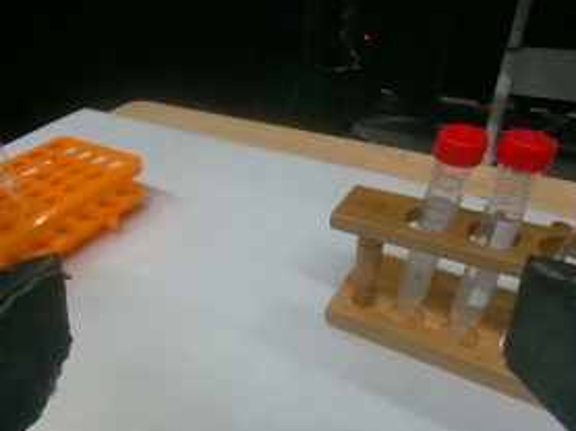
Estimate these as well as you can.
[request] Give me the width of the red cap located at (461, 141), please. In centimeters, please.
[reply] around 2.0 cm
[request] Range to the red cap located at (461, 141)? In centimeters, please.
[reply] around 18.9 cm
